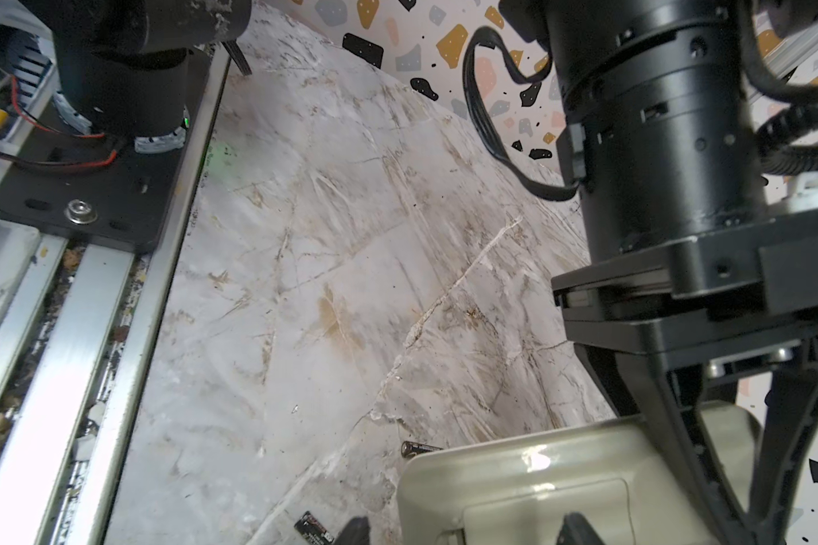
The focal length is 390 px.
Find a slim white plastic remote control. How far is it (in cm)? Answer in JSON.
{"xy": [521, 486], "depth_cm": 12.9}
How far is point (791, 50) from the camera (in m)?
0.630
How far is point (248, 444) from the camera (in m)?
0.231
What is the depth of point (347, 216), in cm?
35.9
